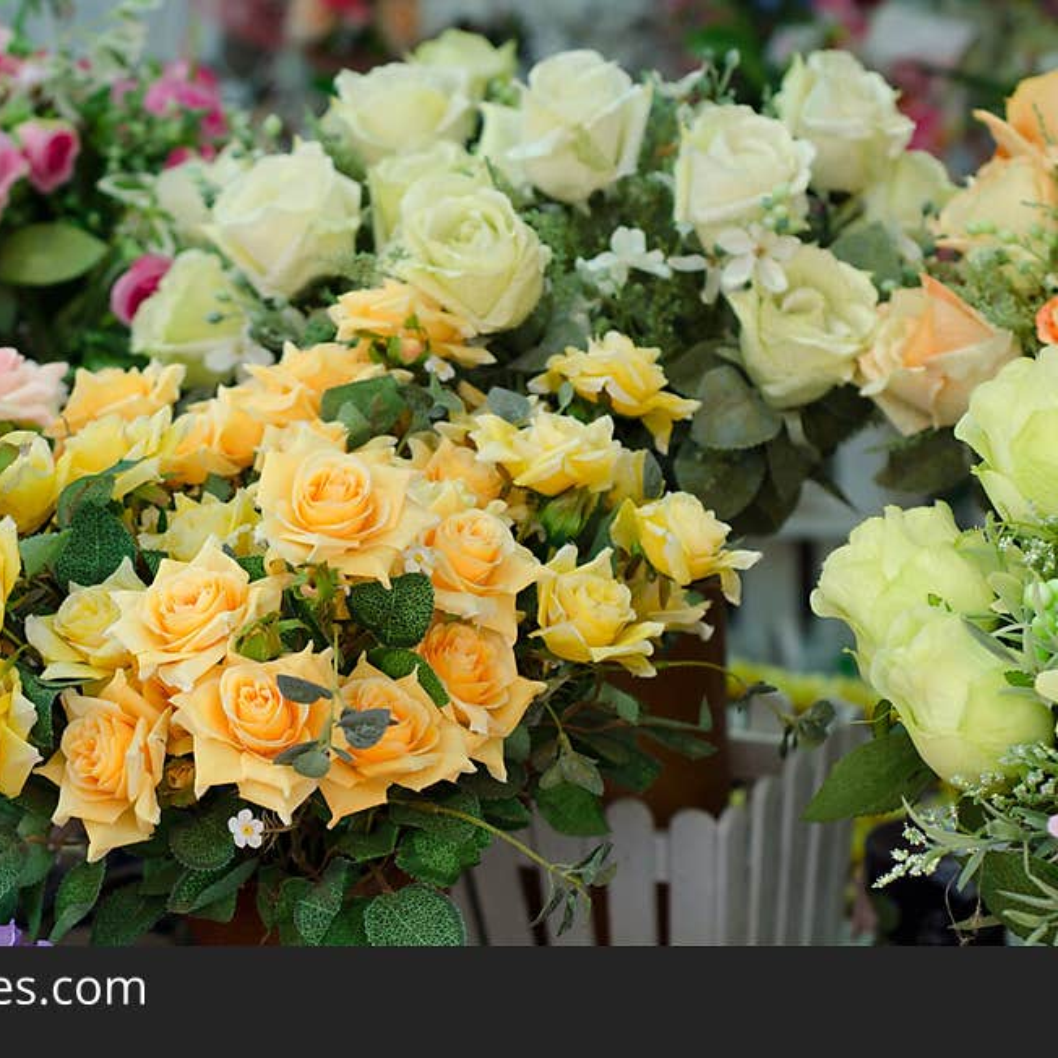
- Between the yellow rose at <111, 765> and the artificial flower arrangement at <266, 638>, how far is it in mm? Number only.
= 79
- Let me check the distance from the cream white rose at <471, 252> to the flower bouquet at <580, 249>. (in mm) Number only.
= 131
- Roughly how long would you say the cream white rose at <471, 252> is in mm? Number only.
= 77
